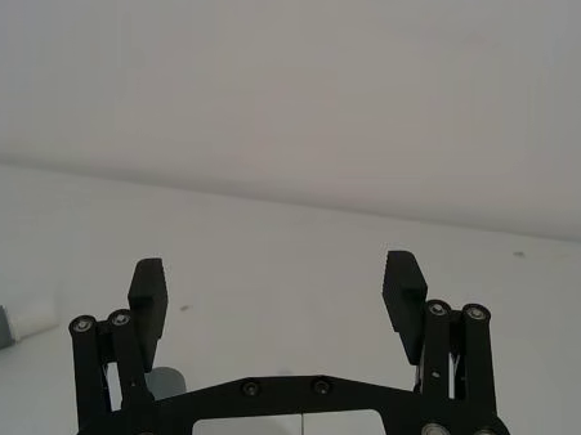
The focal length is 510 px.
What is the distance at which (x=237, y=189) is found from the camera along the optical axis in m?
0.523

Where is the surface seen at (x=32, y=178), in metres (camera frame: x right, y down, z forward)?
(-0.259, -0.039, 0.490)

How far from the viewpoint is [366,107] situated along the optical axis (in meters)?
0.460

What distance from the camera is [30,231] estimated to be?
0.416 metres

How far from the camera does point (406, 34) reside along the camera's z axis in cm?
42.0

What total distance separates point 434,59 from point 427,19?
34 mm

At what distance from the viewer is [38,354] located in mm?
306

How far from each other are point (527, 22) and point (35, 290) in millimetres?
430

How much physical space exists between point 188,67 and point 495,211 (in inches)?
12.76

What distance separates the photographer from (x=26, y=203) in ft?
1.474

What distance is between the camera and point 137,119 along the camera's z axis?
491mm

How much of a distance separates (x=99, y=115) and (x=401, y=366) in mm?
366

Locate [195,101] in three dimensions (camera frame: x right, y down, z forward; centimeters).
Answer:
(-9.1, -11.1, 47.4)

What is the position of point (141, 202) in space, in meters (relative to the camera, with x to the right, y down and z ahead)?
(-0.141, -0.014, 0.468)

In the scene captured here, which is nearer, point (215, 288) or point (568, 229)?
point (215, 288)

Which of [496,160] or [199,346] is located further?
[496,160]

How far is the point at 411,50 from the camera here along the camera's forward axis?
0.428 metres

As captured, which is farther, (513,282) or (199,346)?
(513,282)

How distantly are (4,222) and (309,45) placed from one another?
12.02 inches

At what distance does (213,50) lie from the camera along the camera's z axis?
44.5cm

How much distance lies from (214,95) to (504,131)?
26.3cm
